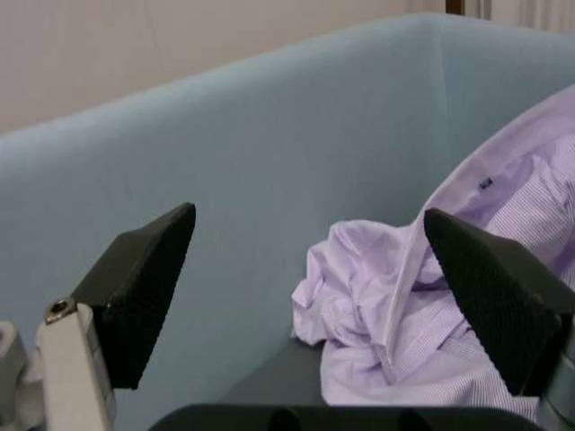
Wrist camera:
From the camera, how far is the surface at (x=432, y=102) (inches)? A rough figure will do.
Depth: 28 in.
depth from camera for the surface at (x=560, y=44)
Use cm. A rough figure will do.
Roughly 48 cm from the viewpoint.
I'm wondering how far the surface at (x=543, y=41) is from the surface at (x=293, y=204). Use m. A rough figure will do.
Estimated: 0.48 m.
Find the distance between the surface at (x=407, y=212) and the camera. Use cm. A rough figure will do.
It's about 72 cm away.
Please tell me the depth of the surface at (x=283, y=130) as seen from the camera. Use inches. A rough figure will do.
Around 20 in.
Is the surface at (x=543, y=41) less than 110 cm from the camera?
yep
